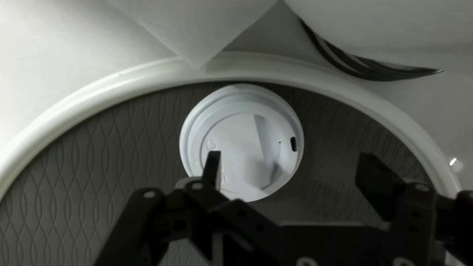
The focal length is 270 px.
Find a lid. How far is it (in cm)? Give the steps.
Pixel: (236, 147)
Opposite edges: (190, 111), (296, 170)
Size in pixels = √((296 − 190)² + (170 − 111)²) = 121 px
True size ≈ 8.6 cm
Depth = focal length × true size / size in pixels = 270 × 8.6 / 121 = 19.2 cm
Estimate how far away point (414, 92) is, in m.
0.220
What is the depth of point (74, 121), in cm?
18.4
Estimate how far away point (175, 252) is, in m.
0.233
